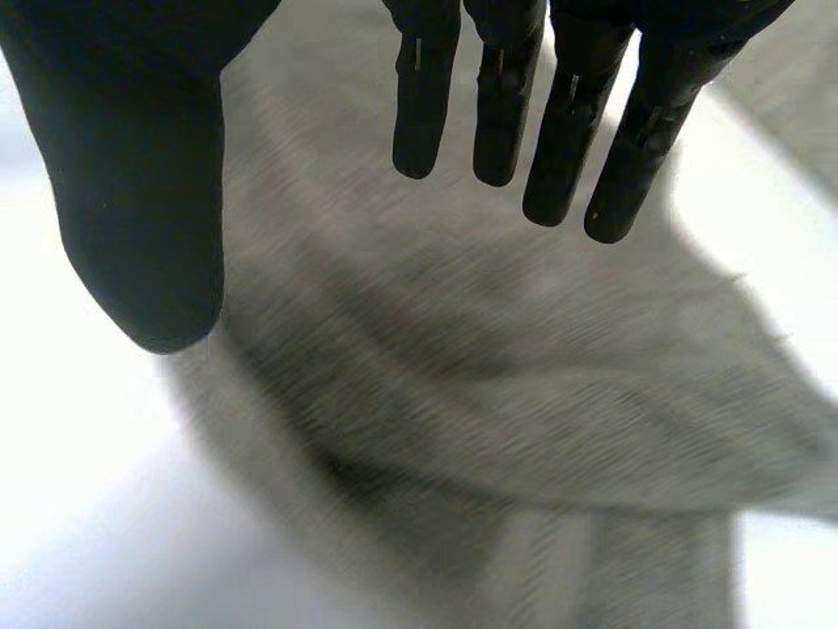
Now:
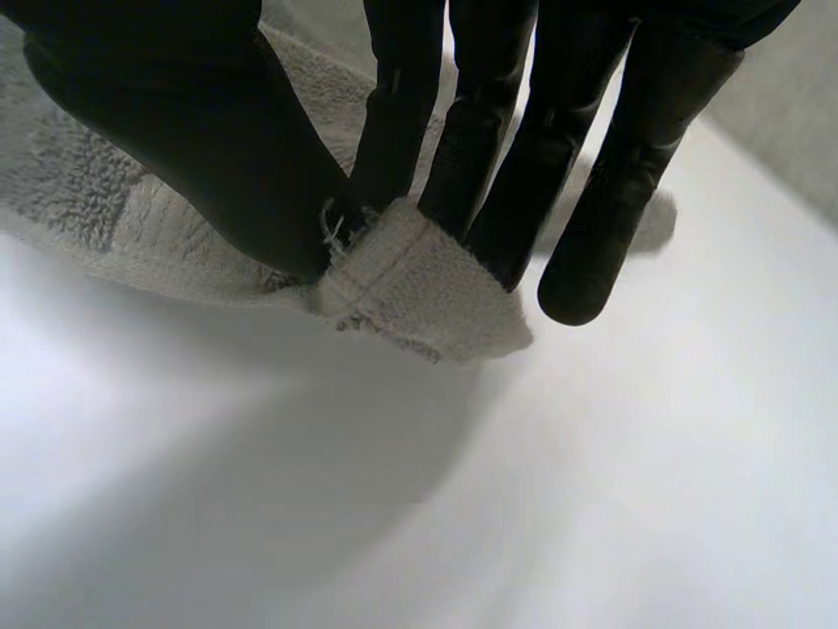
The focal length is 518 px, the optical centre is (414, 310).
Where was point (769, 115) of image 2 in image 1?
out of view
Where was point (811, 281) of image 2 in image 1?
out of view
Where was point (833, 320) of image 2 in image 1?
out of view
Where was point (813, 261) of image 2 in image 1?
out of view
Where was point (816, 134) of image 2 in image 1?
out of view
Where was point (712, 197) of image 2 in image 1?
out of view
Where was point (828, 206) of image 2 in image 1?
out of view
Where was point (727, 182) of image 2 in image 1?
out of view
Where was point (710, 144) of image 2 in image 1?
out of view
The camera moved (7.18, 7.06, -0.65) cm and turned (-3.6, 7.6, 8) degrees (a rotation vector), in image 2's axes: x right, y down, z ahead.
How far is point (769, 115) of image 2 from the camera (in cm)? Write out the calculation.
Same point in image 1: out of view, so can't triangulate
Depth by eye: about 57.1 cm
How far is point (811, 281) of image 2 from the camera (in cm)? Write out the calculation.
Same point in image 1: out of view, so can't triangulate
Depth by eye: about 48.4 cm
